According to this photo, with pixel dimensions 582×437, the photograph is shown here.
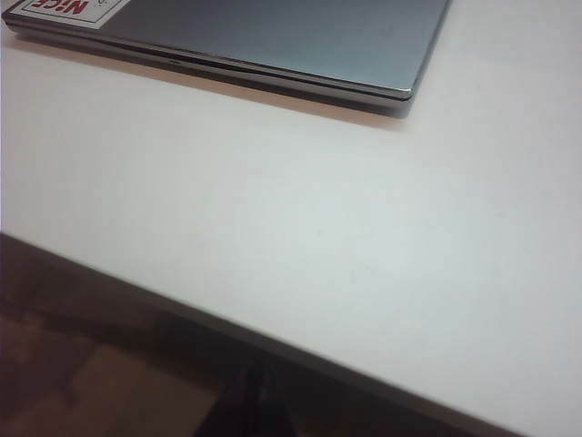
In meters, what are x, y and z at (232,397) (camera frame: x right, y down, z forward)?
(-0.013, 0.037, 0.085)

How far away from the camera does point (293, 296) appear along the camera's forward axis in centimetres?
18.9

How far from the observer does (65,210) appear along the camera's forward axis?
0.755ft

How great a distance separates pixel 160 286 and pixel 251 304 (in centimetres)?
4.6

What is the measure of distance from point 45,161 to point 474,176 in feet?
0.82

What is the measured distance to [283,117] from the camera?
258 millimetres

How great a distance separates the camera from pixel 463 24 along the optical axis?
298 mm

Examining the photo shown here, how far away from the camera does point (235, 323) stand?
7.30 inches

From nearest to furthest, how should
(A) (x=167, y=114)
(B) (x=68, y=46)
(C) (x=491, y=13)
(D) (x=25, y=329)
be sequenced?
1. (A) (x=167, y=114)
2. (C) (x=491, y=13)
3. (B) (x=68, y=46)
4. (D) (x=25, y=329)

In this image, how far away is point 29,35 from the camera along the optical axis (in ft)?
1.08

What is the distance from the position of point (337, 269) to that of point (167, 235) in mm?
90

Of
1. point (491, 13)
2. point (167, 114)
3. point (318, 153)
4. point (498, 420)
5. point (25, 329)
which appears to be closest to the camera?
point (498, 420)

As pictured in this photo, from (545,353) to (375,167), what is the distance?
11.7cm

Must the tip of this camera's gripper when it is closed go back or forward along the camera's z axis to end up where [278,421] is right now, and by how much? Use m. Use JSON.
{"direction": "back", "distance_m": 0.017}

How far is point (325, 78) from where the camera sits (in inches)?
9.74

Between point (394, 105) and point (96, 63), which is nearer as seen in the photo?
point (394, 105)

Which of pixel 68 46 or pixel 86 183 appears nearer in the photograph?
pixel 86 183

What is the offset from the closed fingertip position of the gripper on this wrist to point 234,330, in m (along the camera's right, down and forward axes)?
(-0.019, 0.014, 0.093)

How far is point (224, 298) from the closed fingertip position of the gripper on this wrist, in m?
0.10

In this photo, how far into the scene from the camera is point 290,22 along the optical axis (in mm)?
281

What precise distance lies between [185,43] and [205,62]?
2.2cm

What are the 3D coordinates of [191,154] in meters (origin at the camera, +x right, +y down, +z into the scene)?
(-0.062, -0.037, 0.247)

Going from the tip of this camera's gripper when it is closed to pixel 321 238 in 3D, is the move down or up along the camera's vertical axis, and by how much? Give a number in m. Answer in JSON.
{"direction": "up", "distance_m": 0.026}

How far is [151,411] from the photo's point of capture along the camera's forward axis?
0.88m

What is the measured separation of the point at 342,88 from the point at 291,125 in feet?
0.12

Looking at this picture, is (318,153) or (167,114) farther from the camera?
(167,114)

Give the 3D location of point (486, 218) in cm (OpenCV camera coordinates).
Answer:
(9.3, 0.1, 20.4)
